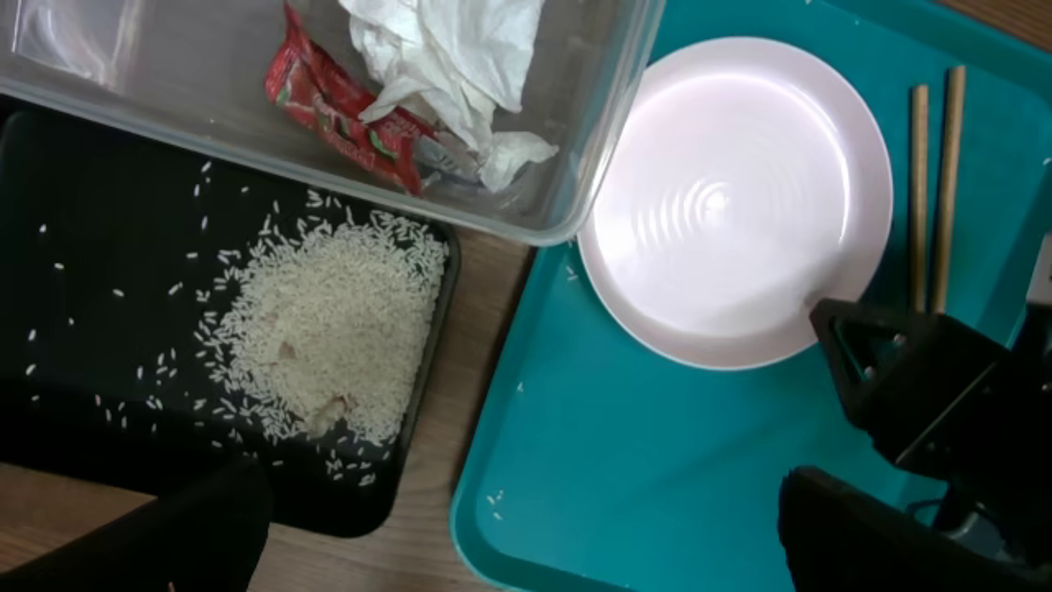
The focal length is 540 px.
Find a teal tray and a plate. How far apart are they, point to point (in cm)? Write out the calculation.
Teal tray: at (636, 451), depth ≈ 33.9 cm
Plate: at (735, 231), depth ≈ 32.3 cm
Difference in the image plane ≈ 14.9 cm
Depth difference = 33.9 − 32.3 = 1.6 cm
Straight-line distance = √(difference in the image plane² + depth difference²) = √(14.9² + 1.6²) = 15.0 cm
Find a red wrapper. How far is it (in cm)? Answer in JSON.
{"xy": [313, 89], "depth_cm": 25.3}
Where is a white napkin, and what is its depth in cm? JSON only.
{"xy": [444, 48], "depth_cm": 25.3}
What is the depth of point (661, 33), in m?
0.307
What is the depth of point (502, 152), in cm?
27.5
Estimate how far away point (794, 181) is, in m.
0.321
